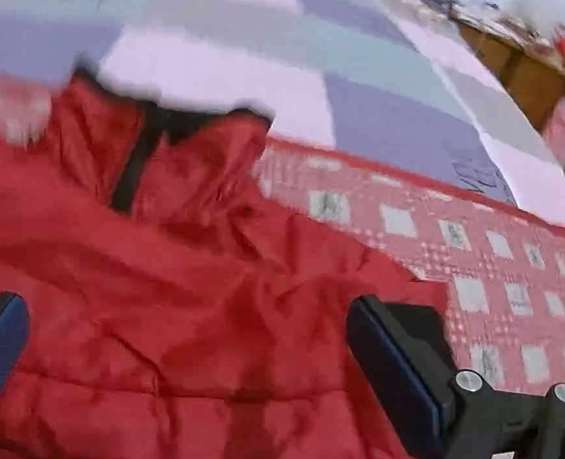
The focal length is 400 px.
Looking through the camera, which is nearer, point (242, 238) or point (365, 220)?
point (242, 238)

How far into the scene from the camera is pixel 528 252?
17.00 inches

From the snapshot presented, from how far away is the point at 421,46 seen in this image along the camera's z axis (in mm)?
866

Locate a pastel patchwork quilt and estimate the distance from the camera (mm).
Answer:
(236, 17), 624 mm

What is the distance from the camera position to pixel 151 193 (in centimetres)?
25.4

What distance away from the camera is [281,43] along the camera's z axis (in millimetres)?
598

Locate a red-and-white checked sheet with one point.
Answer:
[527, 296]

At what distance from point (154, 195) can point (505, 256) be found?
0.384m

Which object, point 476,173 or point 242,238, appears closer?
point 242,238

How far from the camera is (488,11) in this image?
1.454 meters

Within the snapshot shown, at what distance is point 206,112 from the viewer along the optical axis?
0.951 ft

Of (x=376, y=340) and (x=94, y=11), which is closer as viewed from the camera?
(x=376, y=340)

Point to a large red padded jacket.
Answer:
(138,263)

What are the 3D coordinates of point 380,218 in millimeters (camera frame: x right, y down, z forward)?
(96, -9, 377)

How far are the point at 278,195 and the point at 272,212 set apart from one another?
7.5 centimetres

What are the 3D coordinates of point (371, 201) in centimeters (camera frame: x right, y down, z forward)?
(9.0, -2.7, 39.1)

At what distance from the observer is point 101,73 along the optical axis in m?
0.404

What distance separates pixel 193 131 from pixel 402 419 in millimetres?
246

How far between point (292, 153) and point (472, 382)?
0.344 metres

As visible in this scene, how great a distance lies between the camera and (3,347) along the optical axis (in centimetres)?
8.3
